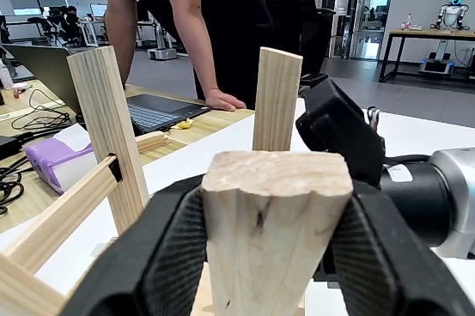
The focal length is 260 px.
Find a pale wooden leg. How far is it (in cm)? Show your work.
Location: (278, 66)
Opposite edges: (256, 98), (295, 102)
Span in pixels = √((295 - 256)² + (102 - 98)²) = 39 px
Physical span ≈ 1.9 cm
Distance = focal length × physical span / span in pixels = 260 × 1.9 / 39 = 12.7 cm
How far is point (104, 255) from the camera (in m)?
0.06
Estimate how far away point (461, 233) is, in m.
0.14
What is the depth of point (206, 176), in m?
0.08
